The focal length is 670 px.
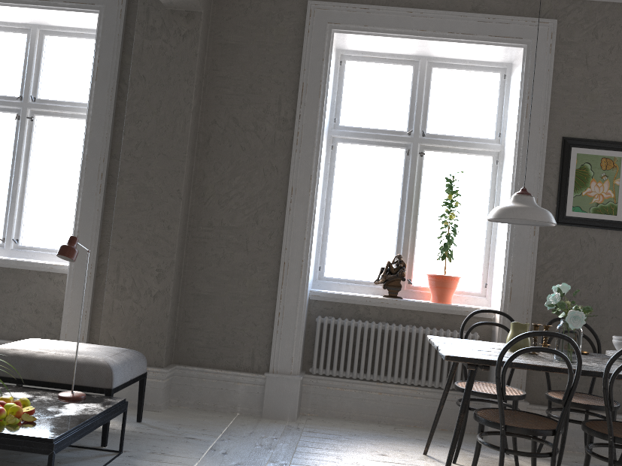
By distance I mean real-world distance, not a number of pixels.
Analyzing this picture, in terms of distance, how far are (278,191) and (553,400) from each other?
2.28m

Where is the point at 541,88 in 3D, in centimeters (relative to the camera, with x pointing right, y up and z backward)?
(161, 101, -461)

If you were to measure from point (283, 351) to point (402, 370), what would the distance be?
861mm

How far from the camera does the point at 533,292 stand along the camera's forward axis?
14.9ft

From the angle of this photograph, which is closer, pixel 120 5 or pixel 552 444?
pixel 552 444

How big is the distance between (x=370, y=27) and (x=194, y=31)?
124 cm

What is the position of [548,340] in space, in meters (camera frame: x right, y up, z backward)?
(1.55, -0.71, -4.32)

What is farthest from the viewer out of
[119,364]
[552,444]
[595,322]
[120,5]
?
[120,5]

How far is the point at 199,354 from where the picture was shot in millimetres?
4754

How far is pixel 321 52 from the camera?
4750 millimetres

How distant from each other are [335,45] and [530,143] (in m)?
1.60

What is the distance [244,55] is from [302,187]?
106 cm

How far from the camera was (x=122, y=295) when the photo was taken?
4.61 metres

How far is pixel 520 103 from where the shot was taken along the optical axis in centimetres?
464

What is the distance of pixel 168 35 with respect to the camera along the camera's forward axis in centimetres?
467

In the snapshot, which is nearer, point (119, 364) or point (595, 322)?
point (119, 364)

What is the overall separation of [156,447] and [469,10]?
3552 millimetres

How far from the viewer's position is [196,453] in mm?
3701

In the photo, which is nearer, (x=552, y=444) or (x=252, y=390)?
(x=552, y=444)

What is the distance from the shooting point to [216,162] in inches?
189

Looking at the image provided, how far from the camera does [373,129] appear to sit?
5115mm

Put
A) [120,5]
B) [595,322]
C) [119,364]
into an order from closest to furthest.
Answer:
1. [119,364]
2. [595,322]
3. [120,5]

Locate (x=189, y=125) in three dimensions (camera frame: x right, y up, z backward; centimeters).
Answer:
(-84, 74, -463)
